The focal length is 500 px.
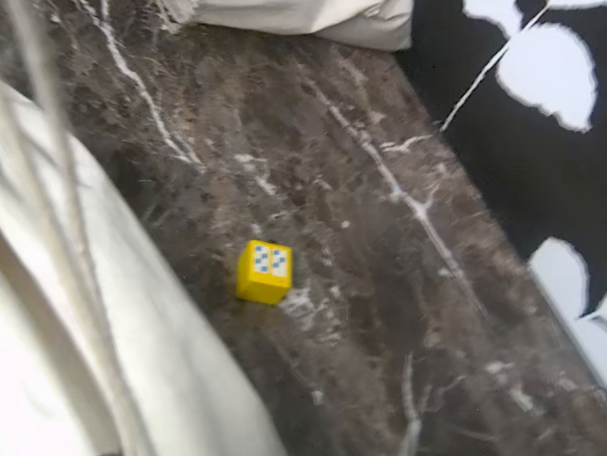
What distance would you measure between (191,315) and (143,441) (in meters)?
0.05

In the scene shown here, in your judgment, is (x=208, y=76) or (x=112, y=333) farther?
(x=208, y=76)

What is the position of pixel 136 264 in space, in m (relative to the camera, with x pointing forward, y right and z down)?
(0.193, -0.066, 0.013)

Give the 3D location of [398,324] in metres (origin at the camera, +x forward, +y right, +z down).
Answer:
(0.388, 0.071, 0.067)

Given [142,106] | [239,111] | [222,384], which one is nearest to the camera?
[222,384]

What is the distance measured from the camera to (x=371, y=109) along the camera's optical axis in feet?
1.66

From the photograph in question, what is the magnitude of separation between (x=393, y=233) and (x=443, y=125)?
0.661ft

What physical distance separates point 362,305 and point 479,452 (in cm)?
12.1

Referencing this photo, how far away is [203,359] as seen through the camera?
19.9 cm

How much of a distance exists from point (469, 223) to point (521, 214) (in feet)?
0.24

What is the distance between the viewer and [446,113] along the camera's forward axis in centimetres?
56.9

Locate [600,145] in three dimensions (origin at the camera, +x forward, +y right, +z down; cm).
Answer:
(44.7, 25.8, -6.9)

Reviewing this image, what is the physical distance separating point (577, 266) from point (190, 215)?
363 millimetres

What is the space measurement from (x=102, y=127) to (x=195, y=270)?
12.6 cm

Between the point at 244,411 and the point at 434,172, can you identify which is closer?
the point at 244,411

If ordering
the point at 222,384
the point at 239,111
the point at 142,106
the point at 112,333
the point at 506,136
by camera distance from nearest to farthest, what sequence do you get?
the point at 112,333
the point at 222,384
the point at 142,106
the point at 239,111
the point at 506,136

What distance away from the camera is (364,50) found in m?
0.55

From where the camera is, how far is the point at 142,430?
173mm

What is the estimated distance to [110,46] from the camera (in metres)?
0.40

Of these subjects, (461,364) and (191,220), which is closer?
(191,220)

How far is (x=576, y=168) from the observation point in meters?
0.47

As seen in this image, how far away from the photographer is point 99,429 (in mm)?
167

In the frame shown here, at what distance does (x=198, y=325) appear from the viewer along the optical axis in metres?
0.20
